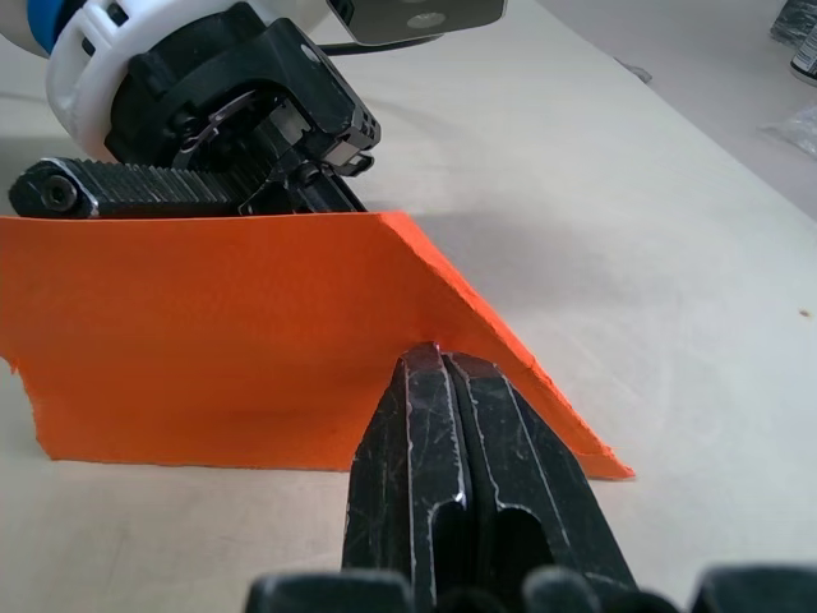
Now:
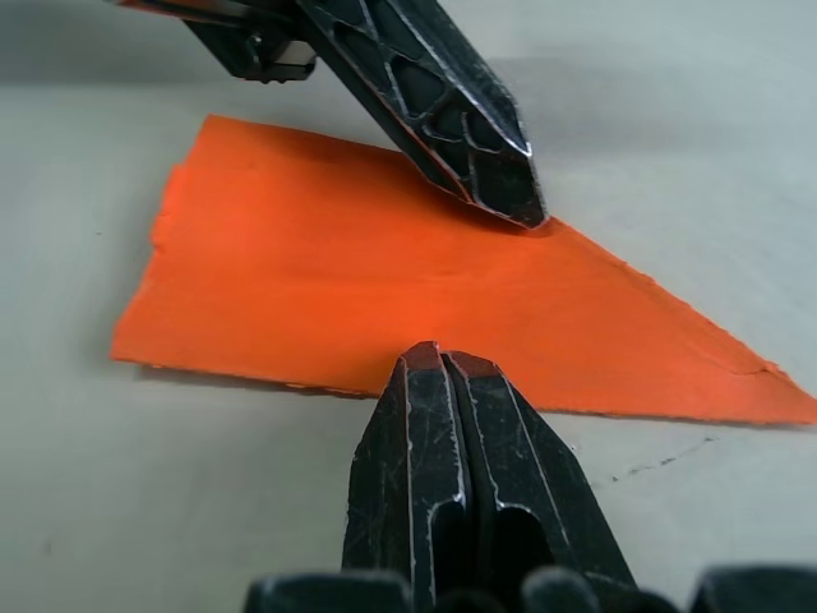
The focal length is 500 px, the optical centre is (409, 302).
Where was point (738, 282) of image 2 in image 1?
[575, 351]
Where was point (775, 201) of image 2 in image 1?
[604, 287]
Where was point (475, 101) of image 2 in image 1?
moved
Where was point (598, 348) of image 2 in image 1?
hidden
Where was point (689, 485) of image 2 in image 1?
hidden
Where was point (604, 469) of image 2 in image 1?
hidden
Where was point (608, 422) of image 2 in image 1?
hidden
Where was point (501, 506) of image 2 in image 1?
on the gripper
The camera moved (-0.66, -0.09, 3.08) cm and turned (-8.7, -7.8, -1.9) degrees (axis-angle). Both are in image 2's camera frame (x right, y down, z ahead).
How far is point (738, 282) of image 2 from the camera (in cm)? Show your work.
Same point in image 1: (575, 351)
Lens distortion: small
Corrected for the turn = (575, 351) rotated by (8.7, 7.8, 1.9) degrees = (653, 282)
Disparity in x = 653 − 738 = -85 px
Pixels from centre = 653 − 409 = 244 px
Depth = (focal length × move right − pixels from centre × move ahead) ÷ disparity = (500 × (-0.66) − 244 × 3.08) ÷ (-85) = (-330 − 751.52) ÷ (-85) = -1081.52 ÷ (-85) = 12.7 cm
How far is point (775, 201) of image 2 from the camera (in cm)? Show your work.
Same point in image 1: (604, 287)
Lens distortion: small
Corrected for the turn = (604, 287) rotated by (8.7, 7.8, 1.9) degrees = (693, 215)
Disparity in x = 693 − 775 = -82 px
Pixels from centre = 693 − 409 = 284 px
Depth = (focal length × move right − pixels from centre × move ahead) ÷ disparity = (500 × (-0.66) − 284 × 3.08) ÷ (-82) = (-330 − 874.72) ÷ (-82) = -1204.72 ÷ (-82) = 14.7 cm
